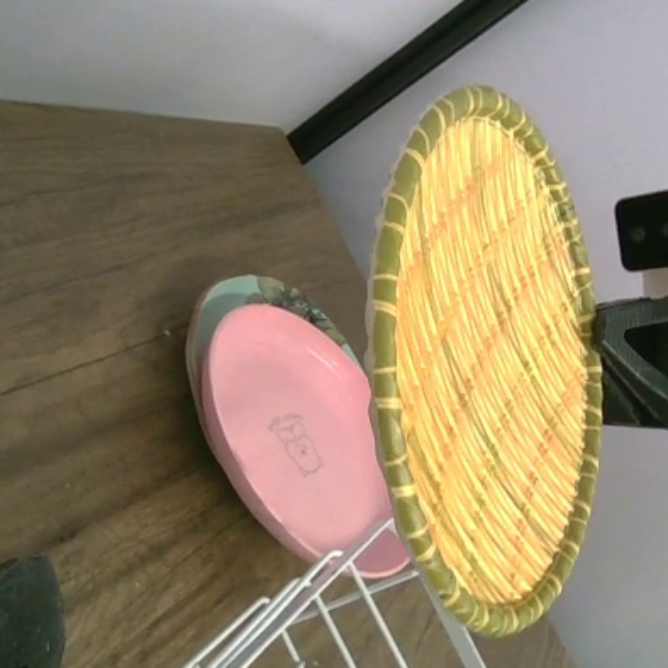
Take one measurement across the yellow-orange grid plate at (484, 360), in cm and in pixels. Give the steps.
Real size ~ 16.4 cm
Edges: (459, 89), (506, 633)
Apparent size = sqrt((506 - 459)**2 + (633 - 89)**2) = 546 px
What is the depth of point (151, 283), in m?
0.432
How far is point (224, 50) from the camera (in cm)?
48.7
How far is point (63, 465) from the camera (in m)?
0.326
